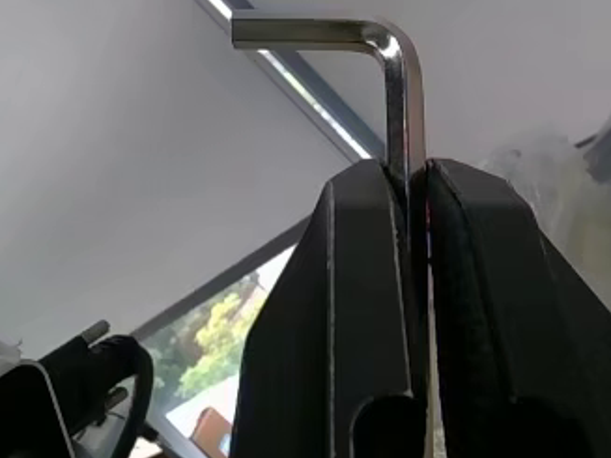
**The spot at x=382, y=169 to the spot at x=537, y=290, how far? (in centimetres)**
3.0

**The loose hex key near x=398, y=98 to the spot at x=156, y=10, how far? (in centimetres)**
91.0

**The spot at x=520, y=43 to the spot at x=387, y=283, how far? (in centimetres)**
83.5

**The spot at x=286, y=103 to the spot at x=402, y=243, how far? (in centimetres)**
91.1

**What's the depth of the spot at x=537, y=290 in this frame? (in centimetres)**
6.9

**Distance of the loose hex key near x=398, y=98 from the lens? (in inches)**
3.8

